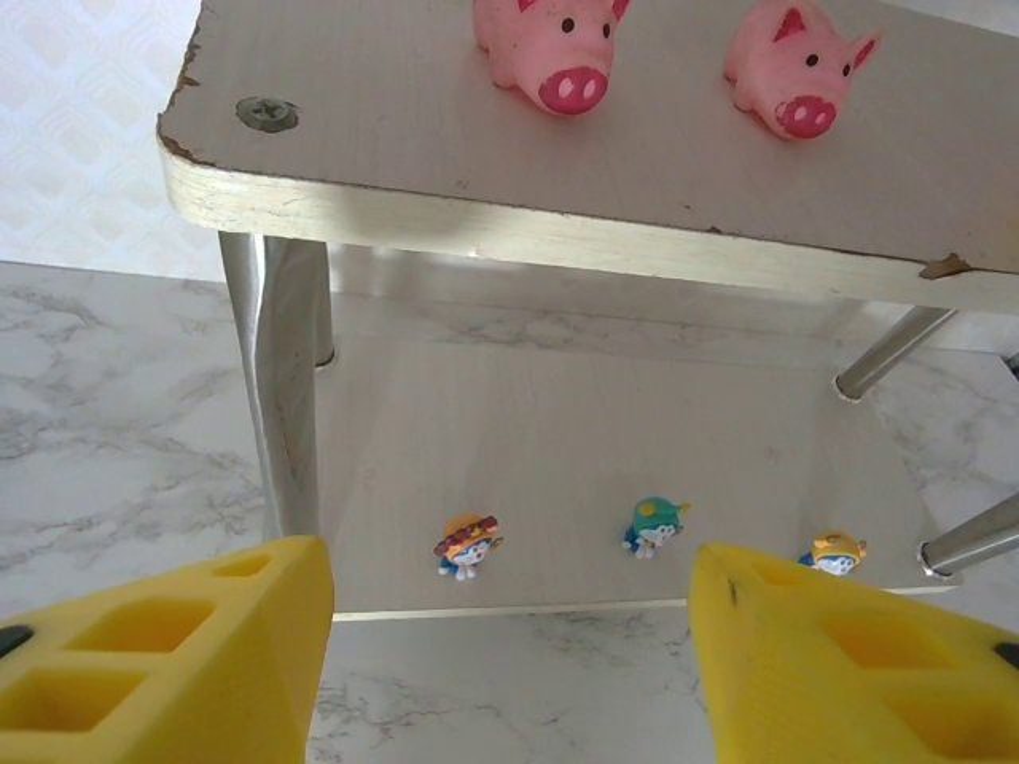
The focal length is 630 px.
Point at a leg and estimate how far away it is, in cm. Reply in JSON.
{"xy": [274, 274], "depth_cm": 14.9}
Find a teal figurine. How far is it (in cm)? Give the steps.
Location: (656, 524)
Edge pixels: (632, 518), (672, 534)
Apparent size = √((672 - 632)² + (534 - 518)²) = 43 px
Physical size ≈ 2.6 cm
Distance from the camera = focal length × physical size / apparent size = 630 × 2.6 / 43 = 38.1 cm
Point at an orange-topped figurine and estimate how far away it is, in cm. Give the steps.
Location: (472, 534)
Edge pixels: (444, 527), (482, 558)
Apparent size = √((482 - 444)² + (558 - 527)²) = 49 px
Physical size ≈ 2.8 cm
Distance from the camera = focal length × physical size / apparent size = 630 × 2.8 / 49 = 36.0 cm
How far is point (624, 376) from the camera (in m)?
0.501
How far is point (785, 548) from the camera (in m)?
0.441
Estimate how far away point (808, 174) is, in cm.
17.2
